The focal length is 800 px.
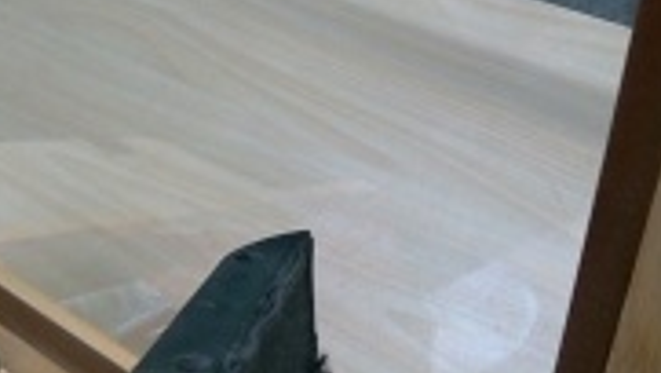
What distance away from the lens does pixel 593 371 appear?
83mm

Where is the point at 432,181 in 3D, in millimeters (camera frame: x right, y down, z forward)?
(41, -2, 308)

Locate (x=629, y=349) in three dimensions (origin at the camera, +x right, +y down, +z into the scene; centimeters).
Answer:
(3.1, 1.7, 7.8)

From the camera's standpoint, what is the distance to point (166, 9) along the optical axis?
1.332ft

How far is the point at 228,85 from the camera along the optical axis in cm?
36.7

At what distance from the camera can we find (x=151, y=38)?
0.40 metres

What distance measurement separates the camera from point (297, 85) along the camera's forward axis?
356mm

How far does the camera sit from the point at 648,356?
77mm

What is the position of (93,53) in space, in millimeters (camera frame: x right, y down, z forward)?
(-109, -62, 404)

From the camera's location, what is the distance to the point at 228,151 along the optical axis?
0.35 metres

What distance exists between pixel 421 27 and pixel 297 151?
7.5 cm

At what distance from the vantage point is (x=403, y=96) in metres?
0.34

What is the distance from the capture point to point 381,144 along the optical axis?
0.33 metres
